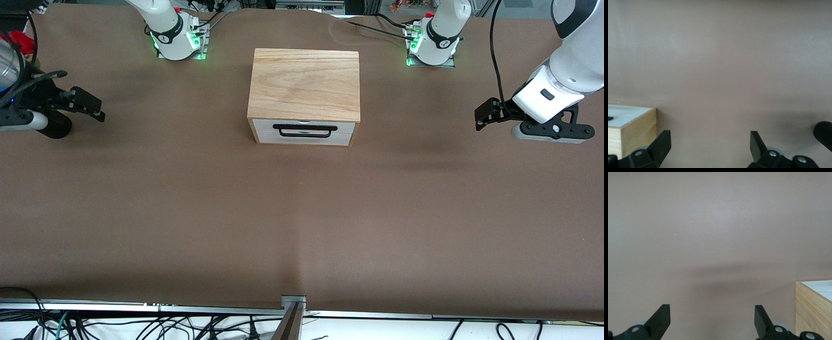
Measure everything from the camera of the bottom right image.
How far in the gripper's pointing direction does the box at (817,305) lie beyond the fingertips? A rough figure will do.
I'd say 26 cm.

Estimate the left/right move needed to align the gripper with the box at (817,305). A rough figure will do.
Close to 30 cm right.

